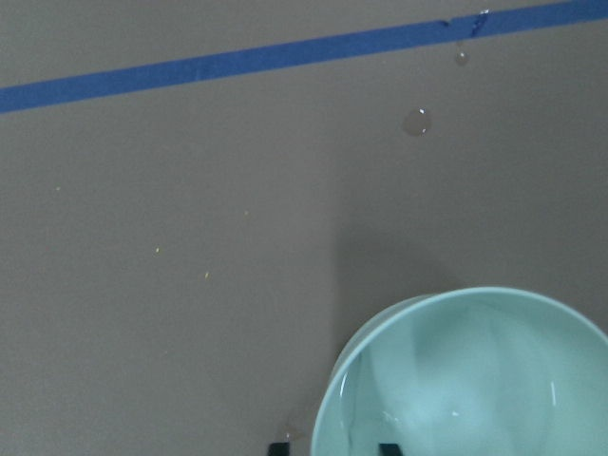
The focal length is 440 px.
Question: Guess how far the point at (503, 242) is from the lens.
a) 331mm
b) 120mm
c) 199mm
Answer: c

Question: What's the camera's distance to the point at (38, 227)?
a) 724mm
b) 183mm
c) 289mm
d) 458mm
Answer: b

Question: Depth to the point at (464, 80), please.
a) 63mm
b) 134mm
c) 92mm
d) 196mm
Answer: d

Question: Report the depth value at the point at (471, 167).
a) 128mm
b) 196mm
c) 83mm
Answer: b

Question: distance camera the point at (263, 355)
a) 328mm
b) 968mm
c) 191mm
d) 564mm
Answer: c

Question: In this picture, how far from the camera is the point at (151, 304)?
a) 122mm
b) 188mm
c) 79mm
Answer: b

